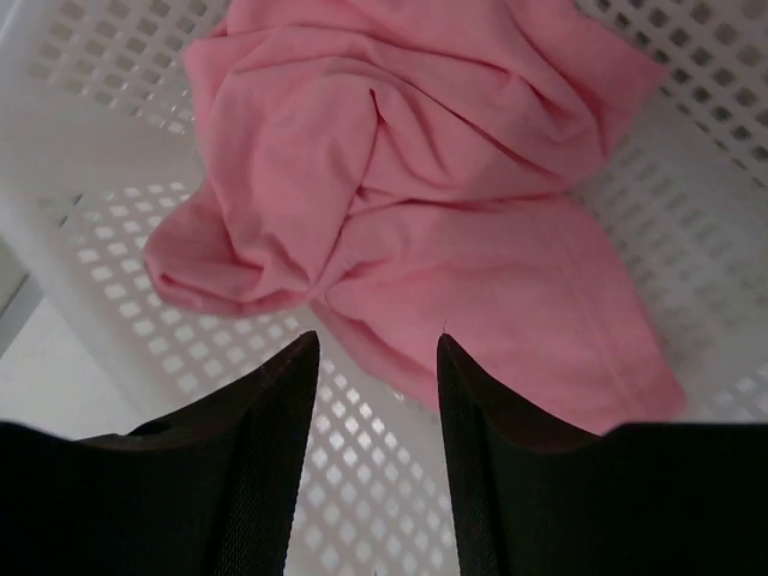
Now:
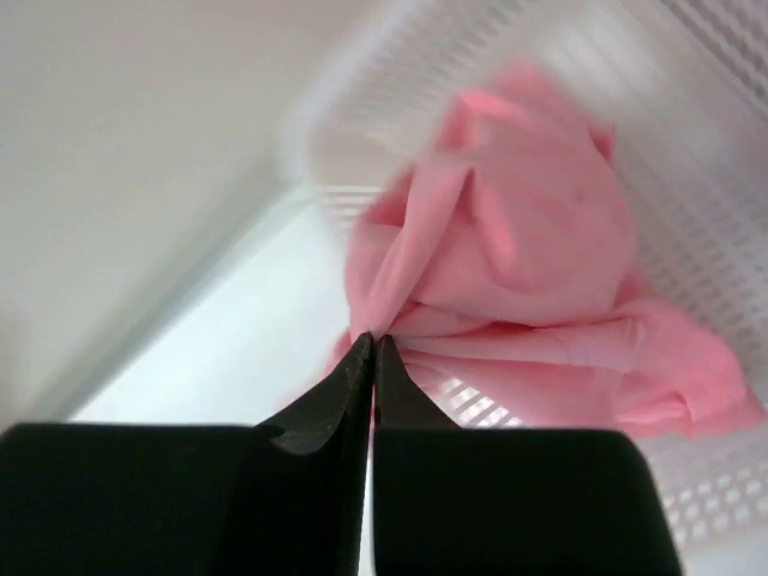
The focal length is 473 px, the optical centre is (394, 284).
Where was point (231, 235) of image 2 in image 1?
out of view
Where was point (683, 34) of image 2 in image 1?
out of view
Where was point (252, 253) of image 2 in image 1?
[21, 324]
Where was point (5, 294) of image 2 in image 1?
out of view
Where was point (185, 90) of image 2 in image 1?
out of view
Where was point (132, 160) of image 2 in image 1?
out of view
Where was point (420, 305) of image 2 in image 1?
moved
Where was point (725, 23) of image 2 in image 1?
out of view
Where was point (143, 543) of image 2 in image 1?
on the gripper
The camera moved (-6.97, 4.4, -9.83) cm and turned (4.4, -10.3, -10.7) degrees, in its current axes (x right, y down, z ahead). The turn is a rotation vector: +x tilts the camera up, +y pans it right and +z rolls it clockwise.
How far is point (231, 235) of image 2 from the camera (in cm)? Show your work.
Same point in image 1: out of view, so can't triangulate
Depth by eye ≈ 49.7 cm
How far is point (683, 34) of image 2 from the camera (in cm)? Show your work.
Same point in image 1: out of view, so can't triangulate
Depth by eye ≈ 29.6 cm
